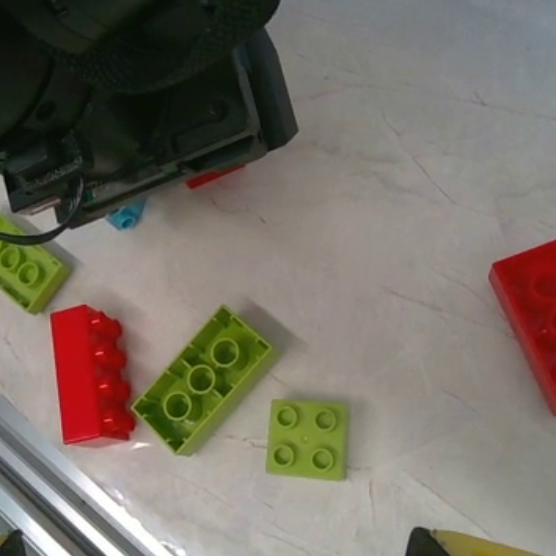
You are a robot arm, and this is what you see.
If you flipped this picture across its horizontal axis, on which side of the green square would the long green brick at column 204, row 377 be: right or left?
Left.

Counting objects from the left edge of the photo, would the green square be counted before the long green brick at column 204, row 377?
No.

